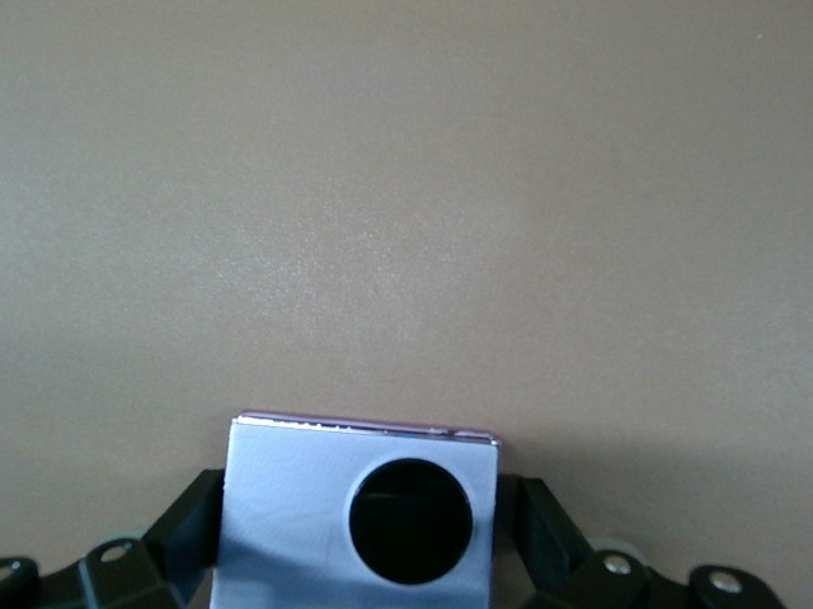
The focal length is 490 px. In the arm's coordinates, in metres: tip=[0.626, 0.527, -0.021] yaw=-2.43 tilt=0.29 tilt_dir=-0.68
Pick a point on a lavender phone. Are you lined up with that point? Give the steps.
Lavender phone: pixel (362, 506)
Spot straight below the gripper: (377, 485)
Gap right in the image: about 0.001 m
Gap up in the image: about 0.003 m
Image right, in the arm's axes = (cos(yaw), sin(yaw)) = (cos(-2.43), sin(-2.43)) = (-0.757, -0.653)
Image up, in the arm's axes = (-sin(yaw), cos(yaw)) = (0.653, -0.757)
Move = gap right * image right + gap up * image up = 0.001 * (-0.757, -0.653) + 0.003 * (0.653, -0.757) = (0.001, -0.003) m
Target = tip + move = (0.626, 0.527) + (0.001, -0.003) = (0.627, 0.524) m
Distance to move = sqrt(0.001^2 + (-0.003)^2) = 0.003 m
Lined up (within 0.02 m)? 0.003 < 0.02, so yes
